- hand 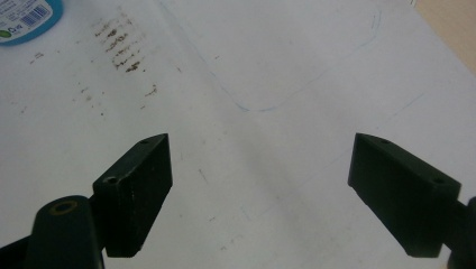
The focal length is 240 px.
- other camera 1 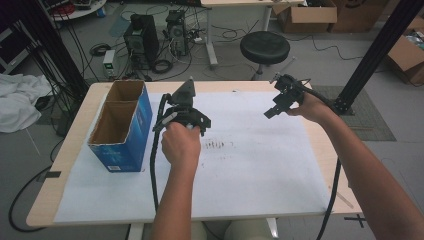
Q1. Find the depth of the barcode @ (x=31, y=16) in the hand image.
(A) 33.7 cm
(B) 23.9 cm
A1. B

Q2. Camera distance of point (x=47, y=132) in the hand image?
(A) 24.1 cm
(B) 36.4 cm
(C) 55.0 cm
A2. A

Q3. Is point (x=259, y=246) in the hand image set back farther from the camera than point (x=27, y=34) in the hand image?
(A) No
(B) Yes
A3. A

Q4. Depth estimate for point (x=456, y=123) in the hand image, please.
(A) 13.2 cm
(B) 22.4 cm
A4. B

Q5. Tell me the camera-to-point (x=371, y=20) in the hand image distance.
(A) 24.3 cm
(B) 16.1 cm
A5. A

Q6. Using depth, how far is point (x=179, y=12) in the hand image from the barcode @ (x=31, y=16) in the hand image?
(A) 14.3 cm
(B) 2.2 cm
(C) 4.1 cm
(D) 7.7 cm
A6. A

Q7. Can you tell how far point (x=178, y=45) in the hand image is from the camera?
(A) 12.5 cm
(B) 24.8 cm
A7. B

